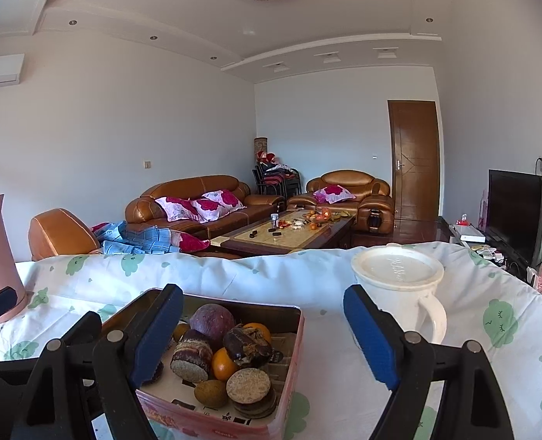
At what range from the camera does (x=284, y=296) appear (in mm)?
295

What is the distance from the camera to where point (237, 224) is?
2.673 m

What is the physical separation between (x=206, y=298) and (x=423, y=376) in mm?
247

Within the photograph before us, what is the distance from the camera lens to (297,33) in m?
2.599

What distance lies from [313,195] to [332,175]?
568mm

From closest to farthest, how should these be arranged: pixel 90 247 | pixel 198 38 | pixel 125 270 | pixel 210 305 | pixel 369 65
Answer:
pixel 210 305, pixel 125 270, pixel 90 247, pixel 198 38, pixel 369 65

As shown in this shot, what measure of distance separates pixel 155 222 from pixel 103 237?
98.2 centimetres

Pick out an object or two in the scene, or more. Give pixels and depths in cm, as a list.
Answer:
- white lidded mug (400, 286): 17.3 cm
- orange (222, 364): 17.8 cm
- purple fruit (212, 321): 21.9 cm

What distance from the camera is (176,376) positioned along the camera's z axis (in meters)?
0.187

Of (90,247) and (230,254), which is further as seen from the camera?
(230,254)

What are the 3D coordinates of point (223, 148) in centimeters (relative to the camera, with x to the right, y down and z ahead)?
(-78.5, -120.6, 385.0)

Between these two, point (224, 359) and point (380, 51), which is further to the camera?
point (380, 51)

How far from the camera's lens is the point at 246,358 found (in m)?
0.164

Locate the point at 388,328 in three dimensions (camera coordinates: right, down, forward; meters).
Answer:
(0.045, 0.041, 0.075)

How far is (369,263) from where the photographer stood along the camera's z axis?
23.0 cm

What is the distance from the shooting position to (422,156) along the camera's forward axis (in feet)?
11.203

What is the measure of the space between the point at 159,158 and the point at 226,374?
10.263 feet

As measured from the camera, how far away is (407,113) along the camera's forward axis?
334.9 centimetres
